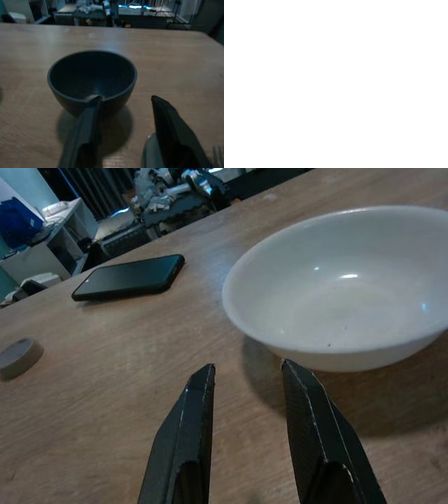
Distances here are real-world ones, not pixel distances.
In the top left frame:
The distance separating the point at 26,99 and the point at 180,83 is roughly 23 cm.
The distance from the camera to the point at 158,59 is 30 cm.
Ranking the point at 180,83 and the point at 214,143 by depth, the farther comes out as the point at 180,83.
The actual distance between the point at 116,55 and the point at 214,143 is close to 14 cm.
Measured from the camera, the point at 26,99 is 20 cm away.
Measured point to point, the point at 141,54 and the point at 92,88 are 17 cm apart.
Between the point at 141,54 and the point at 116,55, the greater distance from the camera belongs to the point at 141,54.
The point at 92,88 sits 20 cm from the camera.
